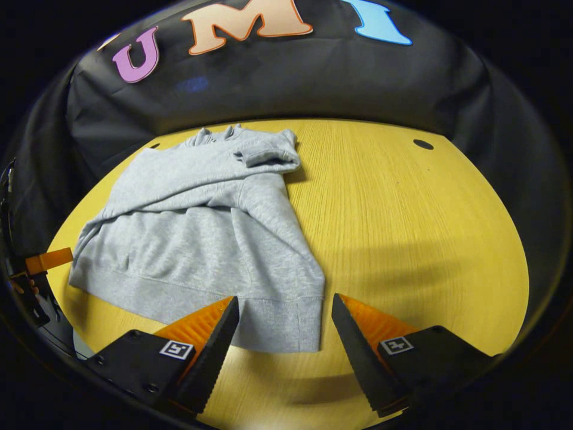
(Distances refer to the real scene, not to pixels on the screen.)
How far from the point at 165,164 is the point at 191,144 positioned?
4.79 inches

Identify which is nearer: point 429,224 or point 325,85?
point 429,224

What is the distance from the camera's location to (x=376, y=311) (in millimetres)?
107

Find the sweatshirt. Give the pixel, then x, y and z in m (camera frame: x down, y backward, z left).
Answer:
(199,233), at (0.025, -0.218, 0.106)

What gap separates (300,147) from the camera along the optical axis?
1.181ft

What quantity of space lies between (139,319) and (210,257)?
12.6cm

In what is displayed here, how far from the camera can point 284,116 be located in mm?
517

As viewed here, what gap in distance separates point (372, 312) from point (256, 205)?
17.7 centimetres

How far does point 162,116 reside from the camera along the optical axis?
51.7 centimetres

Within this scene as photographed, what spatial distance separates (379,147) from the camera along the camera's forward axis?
35.2 centimetres

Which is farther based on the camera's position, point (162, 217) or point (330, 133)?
point (330, 133)

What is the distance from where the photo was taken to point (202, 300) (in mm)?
157

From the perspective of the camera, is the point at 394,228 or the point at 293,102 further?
the point at 293,102

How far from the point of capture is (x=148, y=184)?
11.21 inches

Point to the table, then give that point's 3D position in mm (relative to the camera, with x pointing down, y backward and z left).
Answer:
[408, 227], at (16, -202, -150)

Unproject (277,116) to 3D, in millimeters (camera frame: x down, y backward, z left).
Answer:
(-345, -519, 27)

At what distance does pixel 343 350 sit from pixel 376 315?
0.179 ft

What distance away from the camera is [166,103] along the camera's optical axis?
47.2 cm

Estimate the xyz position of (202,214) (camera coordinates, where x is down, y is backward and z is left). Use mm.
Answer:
(-2, -241, 113)
